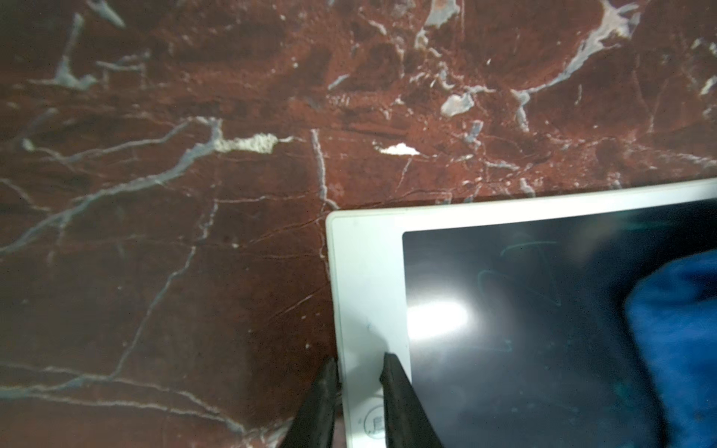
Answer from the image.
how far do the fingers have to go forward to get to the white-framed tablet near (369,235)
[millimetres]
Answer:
18 mm
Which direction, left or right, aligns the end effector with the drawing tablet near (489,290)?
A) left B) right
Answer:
B)
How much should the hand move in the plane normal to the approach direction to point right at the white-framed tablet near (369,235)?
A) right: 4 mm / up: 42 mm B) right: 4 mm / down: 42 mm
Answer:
A)
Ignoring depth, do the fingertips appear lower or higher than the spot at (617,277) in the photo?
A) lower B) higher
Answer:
A)
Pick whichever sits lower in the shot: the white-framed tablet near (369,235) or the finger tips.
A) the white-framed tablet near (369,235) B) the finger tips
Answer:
B)
